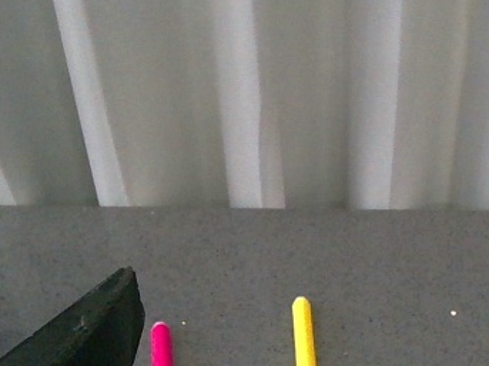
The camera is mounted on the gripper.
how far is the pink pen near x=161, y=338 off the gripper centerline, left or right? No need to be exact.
0.14m left to line up with the pink pen near x=161, y=338.
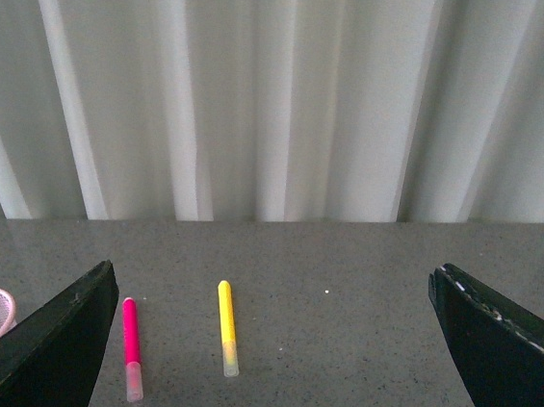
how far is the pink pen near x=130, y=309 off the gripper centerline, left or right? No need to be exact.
0.14m left to line up with the pink pen near x=130, y=309.
